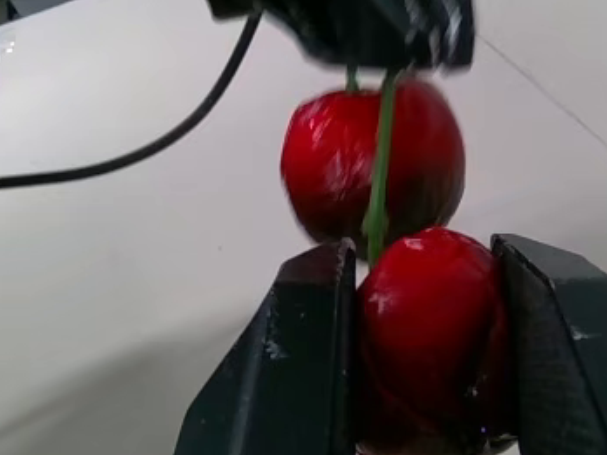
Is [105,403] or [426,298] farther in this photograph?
[105,403]

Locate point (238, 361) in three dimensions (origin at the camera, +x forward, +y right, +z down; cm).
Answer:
(7.1, -0.7, 1.4)

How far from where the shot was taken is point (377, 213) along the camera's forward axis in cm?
10.0

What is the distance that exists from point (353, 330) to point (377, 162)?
2.8cm

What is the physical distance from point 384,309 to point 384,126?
0.095 feet

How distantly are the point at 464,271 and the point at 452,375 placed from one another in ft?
0.04

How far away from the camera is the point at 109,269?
400mm

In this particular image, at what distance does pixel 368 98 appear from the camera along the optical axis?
10.1 centimetres

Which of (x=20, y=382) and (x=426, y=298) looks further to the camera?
(x=20, y=382)

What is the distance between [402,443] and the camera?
0.271 ft

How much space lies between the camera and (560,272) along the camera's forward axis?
0.251 ft

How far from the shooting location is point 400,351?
7.9 cm

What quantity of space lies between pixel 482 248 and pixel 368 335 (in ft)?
0.07

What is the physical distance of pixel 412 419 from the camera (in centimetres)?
8.1

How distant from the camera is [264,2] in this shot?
10.5 centimetres

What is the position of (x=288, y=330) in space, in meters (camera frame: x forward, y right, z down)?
(0.071, -0.001, 0.011)

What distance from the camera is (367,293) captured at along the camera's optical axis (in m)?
0.08

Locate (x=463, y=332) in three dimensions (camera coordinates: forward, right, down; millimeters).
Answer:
(80, 19, 12)
